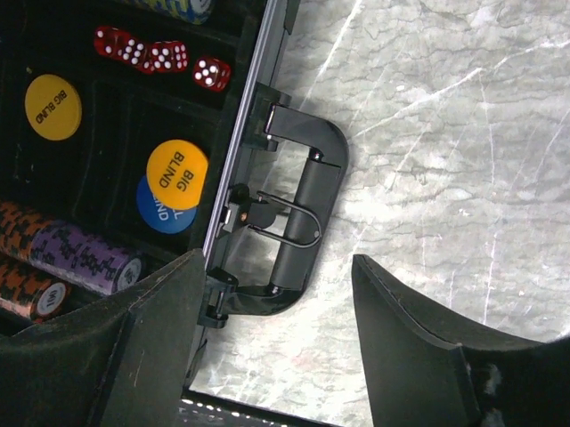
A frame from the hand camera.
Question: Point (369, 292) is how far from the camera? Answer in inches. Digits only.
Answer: 4.5

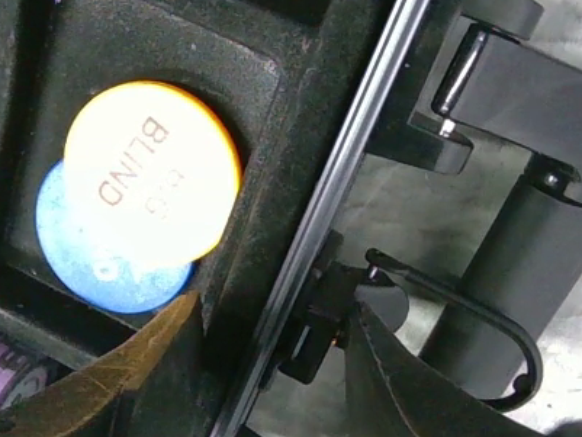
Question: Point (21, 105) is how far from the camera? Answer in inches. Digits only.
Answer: 6.7

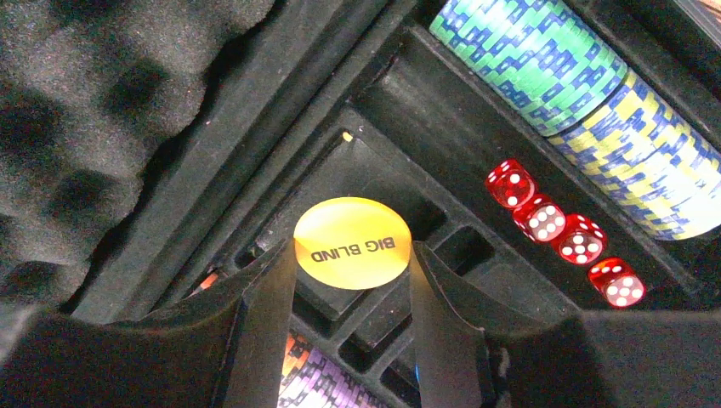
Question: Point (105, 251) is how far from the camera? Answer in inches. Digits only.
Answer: 6.8

